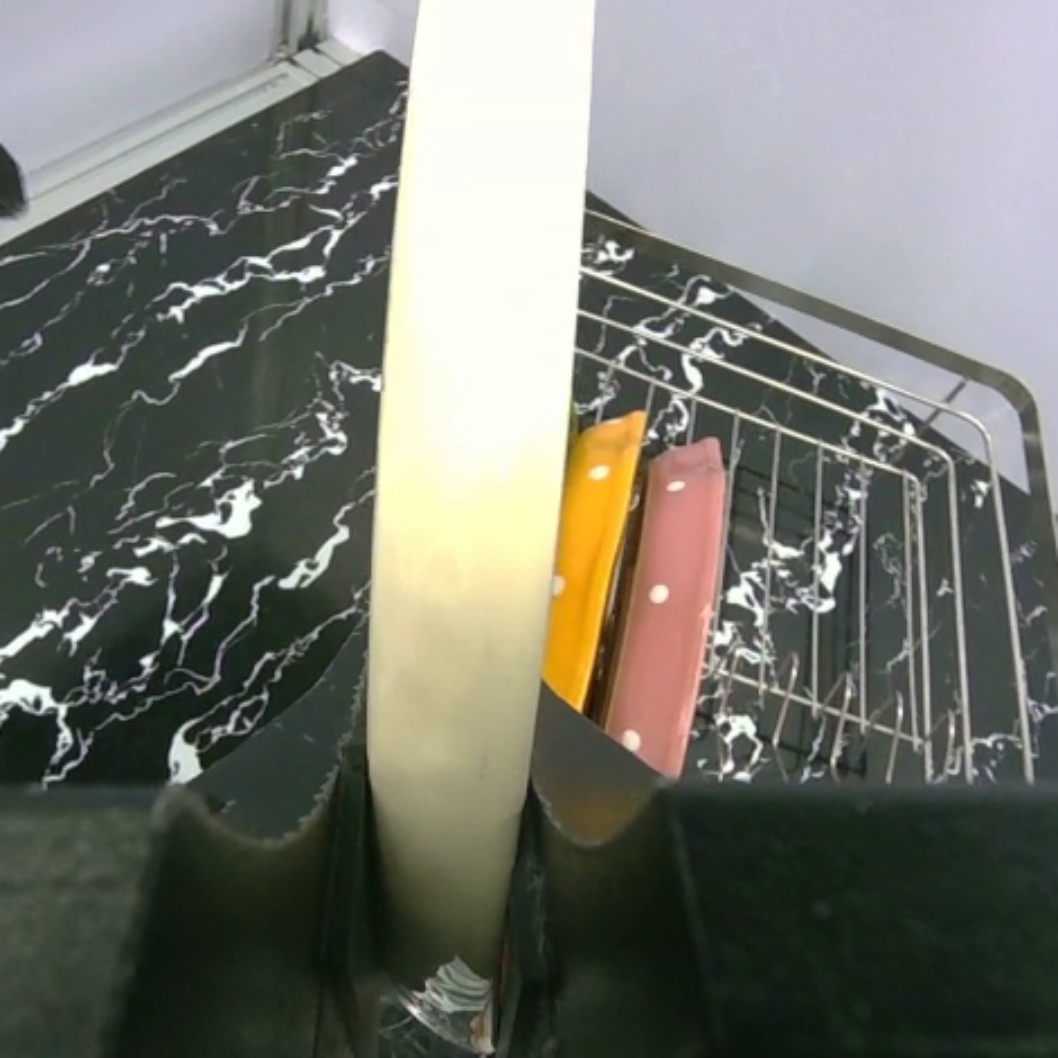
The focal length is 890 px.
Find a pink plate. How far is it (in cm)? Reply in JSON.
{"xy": [671, 595], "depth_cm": 28.6}
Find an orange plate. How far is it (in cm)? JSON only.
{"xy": [595, 552], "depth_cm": 29.0}
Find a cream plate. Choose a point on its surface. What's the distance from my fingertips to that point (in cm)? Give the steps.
Where the fingertips would meet: pixel (432, 642), depth ≈ 14.9 cm
Cream plate: pixel (478, 426), depth ≈ 7.5 cm
Forward = object depth - fingertip depth = 7.5 - 14.9 = -7.4 cm
Right of the fingertips ≈ 0.5 cm
Down from the fingertips ≈ -2.8 cm
Total distance = √(forward² + right² + down²) = √((-7.4)² + 0.5² + (-2.8)²) = 7.9 cm
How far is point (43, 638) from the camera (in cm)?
42.7
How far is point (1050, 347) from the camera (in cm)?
56.9
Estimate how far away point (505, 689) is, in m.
0.080
